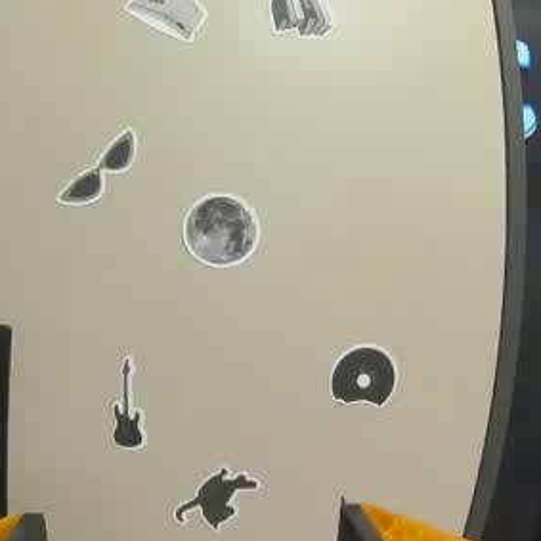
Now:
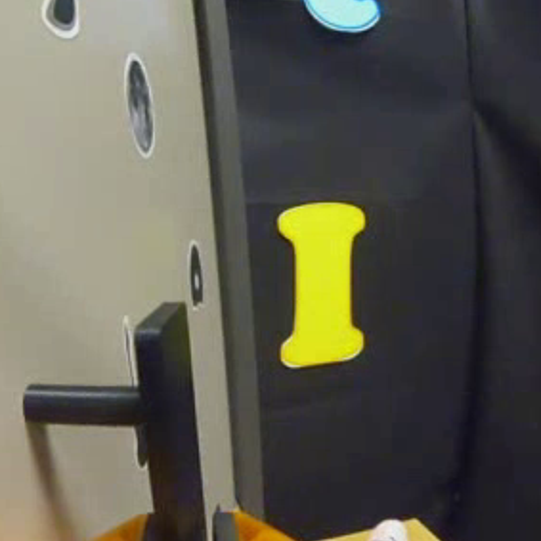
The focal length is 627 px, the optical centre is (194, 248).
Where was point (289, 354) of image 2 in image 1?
hidden
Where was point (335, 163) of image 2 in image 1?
hidden
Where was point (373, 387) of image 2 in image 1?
hidden
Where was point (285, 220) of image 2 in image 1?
hidden
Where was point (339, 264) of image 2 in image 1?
hidden
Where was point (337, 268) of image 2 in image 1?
hidden
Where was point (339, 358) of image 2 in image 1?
hidden
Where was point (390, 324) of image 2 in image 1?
hidden
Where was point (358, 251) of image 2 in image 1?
hidden
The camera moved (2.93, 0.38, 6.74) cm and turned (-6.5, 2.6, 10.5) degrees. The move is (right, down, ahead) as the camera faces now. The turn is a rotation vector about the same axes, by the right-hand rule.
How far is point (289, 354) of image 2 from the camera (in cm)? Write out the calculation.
In image 1: hidden, so can't triangulate
Depth ≈ 101.9 cm
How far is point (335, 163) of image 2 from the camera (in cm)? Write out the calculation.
In image 1: hidden, so can't triangulate
Depth ≈ 100.2 cm
